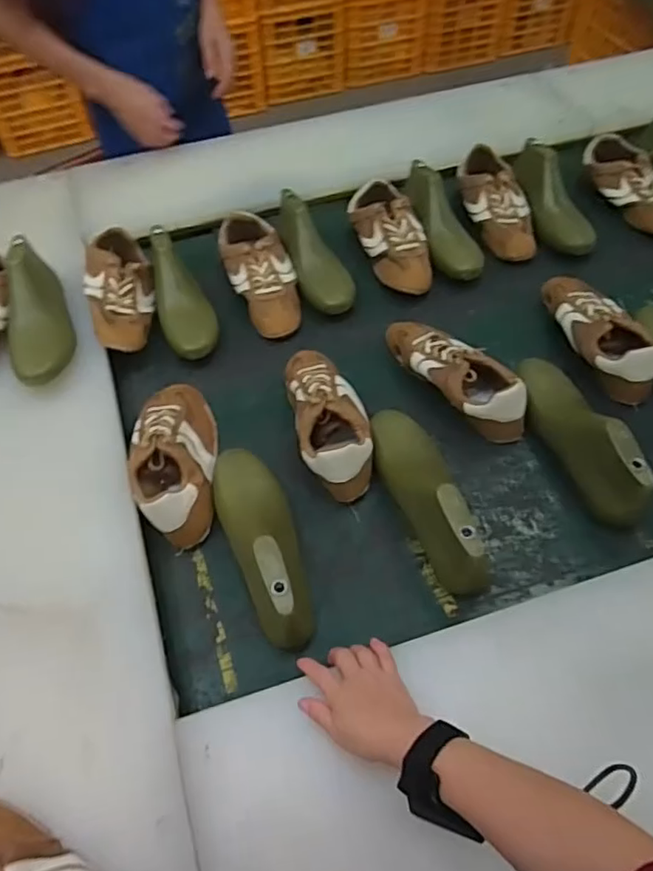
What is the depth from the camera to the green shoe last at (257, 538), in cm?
68.3
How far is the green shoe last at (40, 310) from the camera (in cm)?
85.3
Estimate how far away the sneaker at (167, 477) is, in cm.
76.2
